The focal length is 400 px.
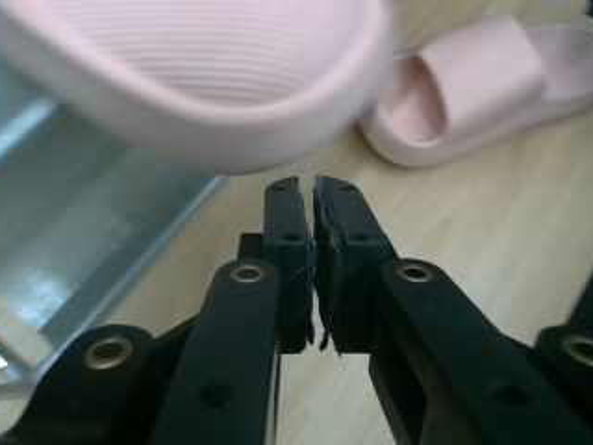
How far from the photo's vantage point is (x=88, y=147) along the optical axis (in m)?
0.33

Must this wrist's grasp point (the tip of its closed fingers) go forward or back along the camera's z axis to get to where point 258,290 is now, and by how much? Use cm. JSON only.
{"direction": "back", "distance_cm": 3.3}

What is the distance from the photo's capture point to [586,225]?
0.36m

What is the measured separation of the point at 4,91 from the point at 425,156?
0.943 ft

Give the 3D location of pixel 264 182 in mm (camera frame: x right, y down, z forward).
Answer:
(-27, -33, 337)

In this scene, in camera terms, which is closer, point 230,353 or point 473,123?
point 230,353

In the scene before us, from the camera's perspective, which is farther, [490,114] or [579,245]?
[579,245]

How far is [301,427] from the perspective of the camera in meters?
0.28

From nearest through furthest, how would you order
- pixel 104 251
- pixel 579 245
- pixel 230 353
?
pixel 230 353, pixel 104 251, pixel 579 245

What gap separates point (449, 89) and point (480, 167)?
0.09 m

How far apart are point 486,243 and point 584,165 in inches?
5.18

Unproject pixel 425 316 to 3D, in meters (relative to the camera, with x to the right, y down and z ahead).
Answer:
(0.021, 0.015, 0.067)

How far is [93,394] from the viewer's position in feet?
0.17

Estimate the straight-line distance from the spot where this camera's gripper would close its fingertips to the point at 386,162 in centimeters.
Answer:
26.3

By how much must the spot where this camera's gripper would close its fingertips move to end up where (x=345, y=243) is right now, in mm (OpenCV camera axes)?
(10, 9, -21)

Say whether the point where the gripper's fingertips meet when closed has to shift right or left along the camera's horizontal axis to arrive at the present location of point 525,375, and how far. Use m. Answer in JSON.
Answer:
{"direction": "right", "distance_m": 0.030}

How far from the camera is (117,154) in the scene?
0.33 m

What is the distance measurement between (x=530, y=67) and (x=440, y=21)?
0.14 meters

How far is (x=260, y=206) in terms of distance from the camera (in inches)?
12.96

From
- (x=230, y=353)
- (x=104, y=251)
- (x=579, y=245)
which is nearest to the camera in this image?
(x=230, y=353)

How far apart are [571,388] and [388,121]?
28.7 centimetres

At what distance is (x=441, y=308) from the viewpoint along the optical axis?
6.9cm

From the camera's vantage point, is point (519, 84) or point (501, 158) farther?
point (501, 158)

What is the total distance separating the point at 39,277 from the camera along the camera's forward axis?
29.2 cm

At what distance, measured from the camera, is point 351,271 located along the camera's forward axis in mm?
88

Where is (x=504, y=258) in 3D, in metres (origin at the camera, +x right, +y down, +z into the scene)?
(0.173, 0.030, 0.340)

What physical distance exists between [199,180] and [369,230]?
0.850 feet
